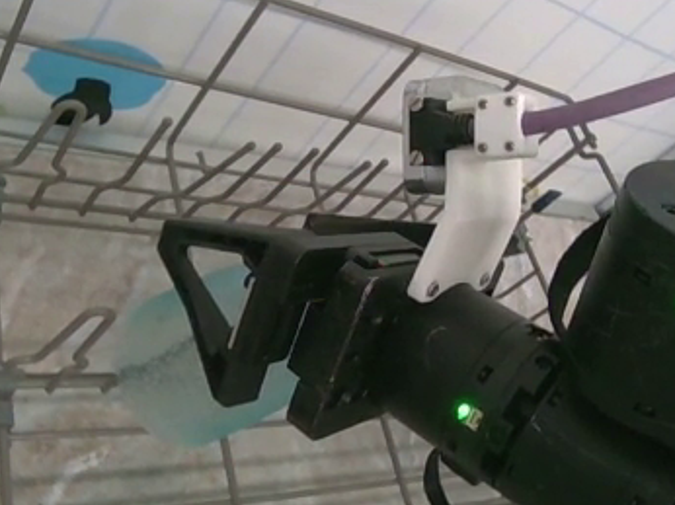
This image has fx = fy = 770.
The surface at <638, 375> closer than 10 cm to the lens?
No.
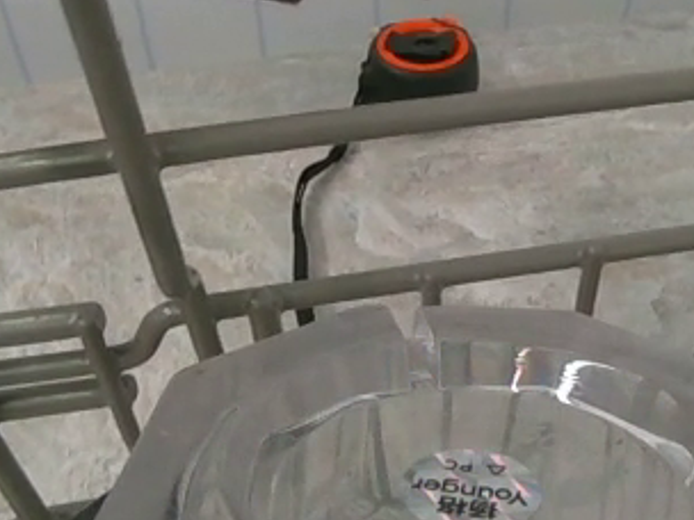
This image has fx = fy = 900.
The surface at <357, 92> closer than 100 cm to the lens?
Yes.
